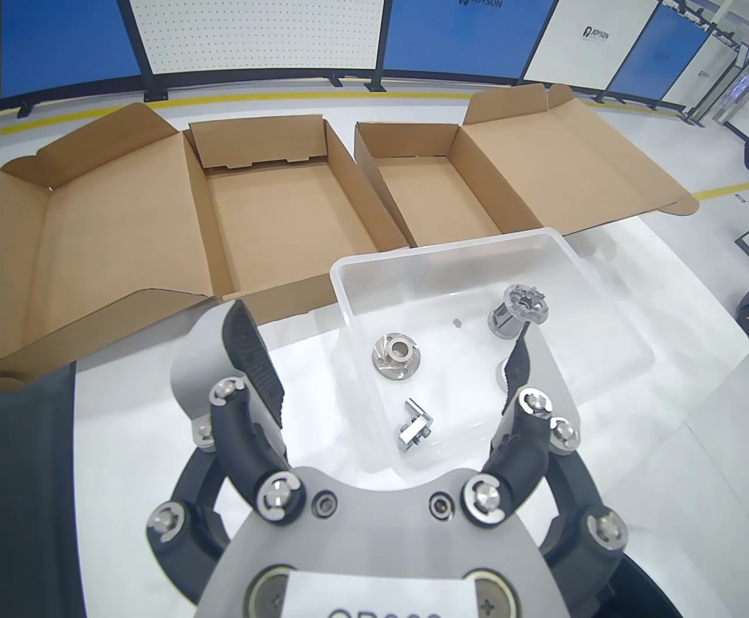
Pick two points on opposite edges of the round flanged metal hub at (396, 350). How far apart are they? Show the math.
True span ≈ 5.4 cm
Endpoints: (396, 333), (396, 380)
Span in the image = 380 − 333 = 47 px
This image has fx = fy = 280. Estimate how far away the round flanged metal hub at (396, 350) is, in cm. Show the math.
Depth = focal length × true span ÷ span in the image = 280 × 5.4 ÷ 47 = 32.2 cm
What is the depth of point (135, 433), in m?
0.258
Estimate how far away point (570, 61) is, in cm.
221.9
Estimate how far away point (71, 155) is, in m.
0.350
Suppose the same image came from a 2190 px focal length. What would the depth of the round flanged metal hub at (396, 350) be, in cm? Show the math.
Depth = focal length × true span ÷ span in the image = 2190 × 5.4 ÷ 47 = 251.6 cm
